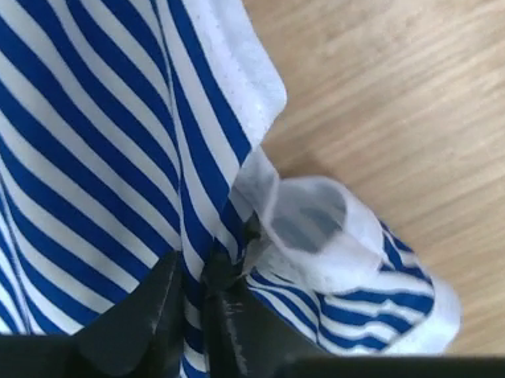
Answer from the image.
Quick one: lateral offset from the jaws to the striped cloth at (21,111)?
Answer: Left: 4.3 centimeters
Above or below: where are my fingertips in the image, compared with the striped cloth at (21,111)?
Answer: Below
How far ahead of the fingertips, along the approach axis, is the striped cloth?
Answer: 2.1 centimeters
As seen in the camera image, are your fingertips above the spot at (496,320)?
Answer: Yes
